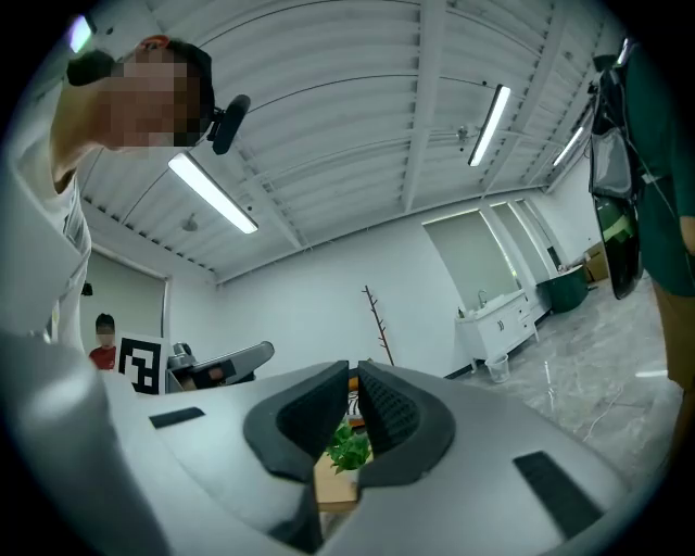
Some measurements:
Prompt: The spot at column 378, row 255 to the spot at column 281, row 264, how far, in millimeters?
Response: 1673

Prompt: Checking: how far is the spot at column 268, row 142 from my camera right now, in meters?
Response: 1.176

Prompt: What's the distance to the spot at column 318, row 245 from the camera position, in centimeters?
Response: 277.9

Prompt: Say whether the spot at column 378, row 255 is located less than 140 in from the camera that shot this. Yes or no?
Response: Yes.

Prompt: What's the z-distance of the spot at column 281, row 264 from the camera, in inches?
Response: 109.0

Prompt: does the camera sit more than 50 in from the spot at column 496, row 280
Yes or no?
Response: Yes.

